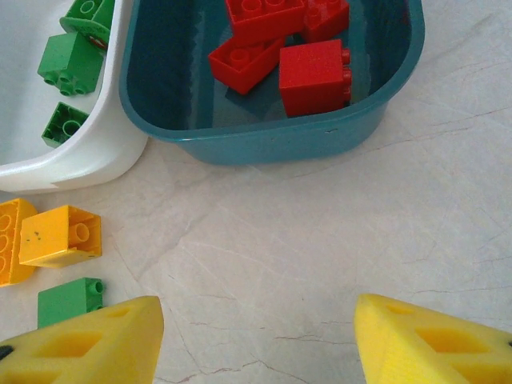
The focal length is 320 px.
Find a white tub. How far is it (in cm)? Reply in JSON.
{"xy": [89, 160], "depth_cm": 20.1}
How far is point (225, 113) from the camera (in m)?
0.234
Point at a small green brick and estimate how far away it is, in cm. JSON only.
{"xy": [70, 304], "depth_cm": 20.2}
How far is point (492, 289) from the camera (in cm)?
15.9
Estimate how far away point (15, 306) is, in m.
0.232
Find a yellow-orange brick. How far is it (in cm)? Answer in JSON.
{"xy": [63, 234], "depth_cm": 20.2}
